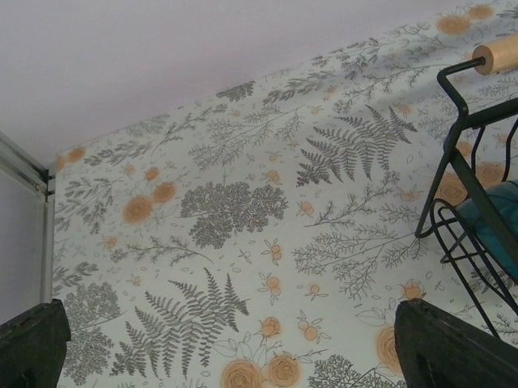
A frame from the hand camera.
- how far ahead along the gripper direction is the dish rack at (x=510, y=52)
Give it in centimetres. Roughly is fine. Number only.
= 14
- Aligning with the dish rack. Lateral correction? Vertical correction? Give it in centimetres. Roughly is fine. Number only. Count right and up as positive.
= +16, +6
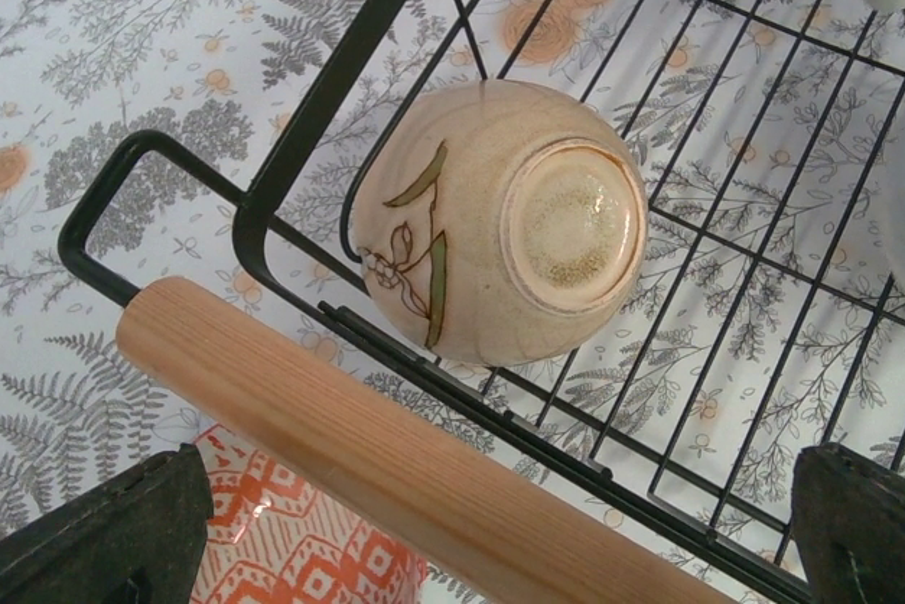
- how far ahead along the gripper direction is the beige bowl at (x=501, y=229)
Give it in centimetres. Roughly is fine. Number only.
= 11
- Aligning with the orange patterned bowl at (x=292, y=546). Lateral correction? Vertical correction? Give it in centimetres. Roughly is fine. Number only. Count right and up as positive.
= -9, -16
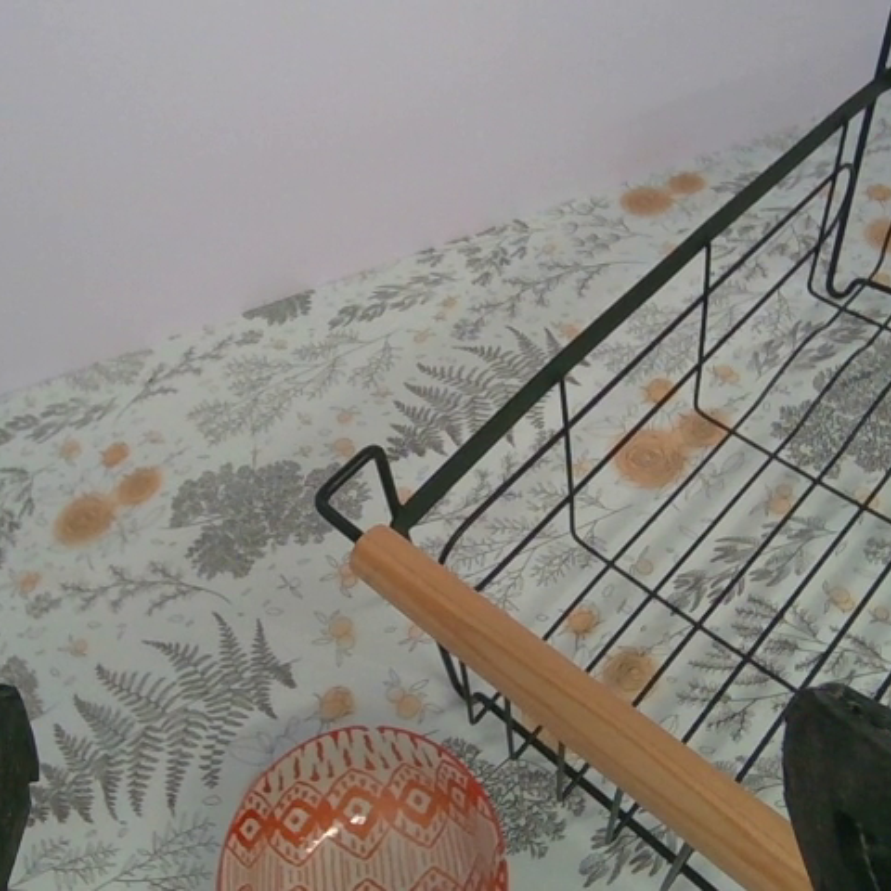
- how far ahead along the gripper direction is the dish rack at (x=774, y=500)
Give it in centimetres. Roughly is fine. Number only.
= 33
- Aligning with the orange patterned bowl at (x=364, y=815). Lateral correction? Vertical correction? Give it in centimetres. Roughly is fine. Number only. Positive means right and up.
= -1, -24
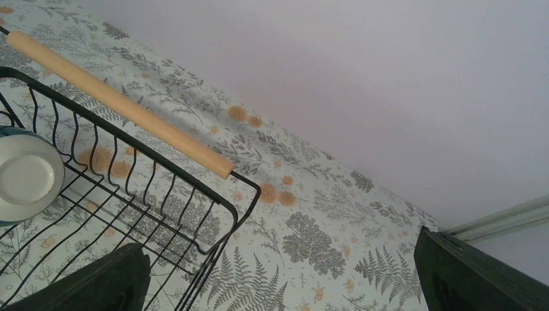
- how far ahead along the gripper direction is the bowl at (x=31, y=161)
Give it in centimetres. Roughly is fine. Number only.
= 19
